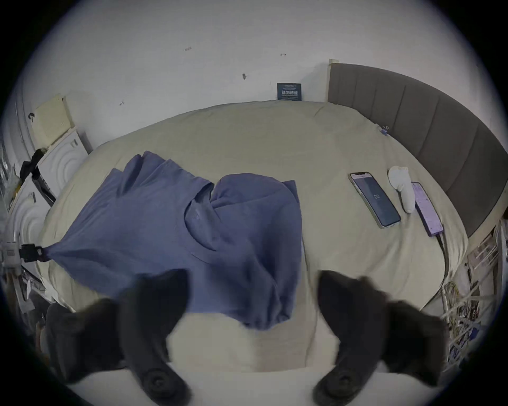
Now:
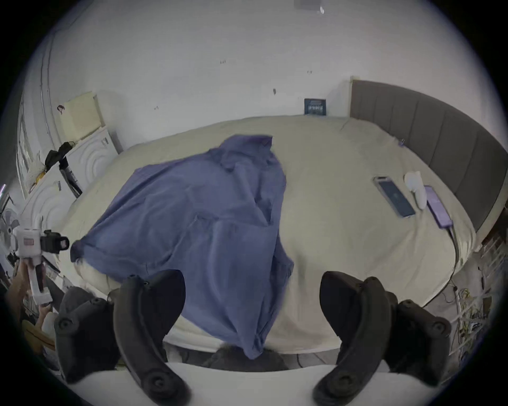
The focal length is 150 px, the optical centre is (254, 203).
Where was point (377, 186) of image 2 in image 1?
[355, 185]
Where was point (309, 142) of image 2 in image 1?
[275, 131]
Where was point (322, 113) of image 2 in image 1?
[297, 98]
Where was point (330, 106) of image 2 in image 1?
[306, 91]
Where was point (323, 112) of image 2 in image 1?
[298, 97]
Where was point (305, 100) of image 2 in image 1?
[278, 84]
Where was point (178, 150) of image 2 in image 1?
[136, 150]
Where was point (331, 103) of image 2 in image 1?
[306, 87]
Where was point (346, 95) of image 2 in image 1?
[323, 79]
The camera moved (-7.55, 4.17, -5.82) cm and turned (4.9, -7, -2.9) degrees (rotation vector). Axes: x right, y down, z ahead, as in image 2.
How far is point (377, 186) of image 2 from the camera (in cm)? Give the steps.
Match in image 1: (355, 185)
Lens distortion: too large to triangulate
Estimated depth ≈ 30.5 cm
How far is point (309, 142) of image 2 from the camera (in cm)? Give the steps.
Match in image 1: (275, 131)
Lens distortion: too large to triangulate
Estimated depth ≈ 51.0 cm
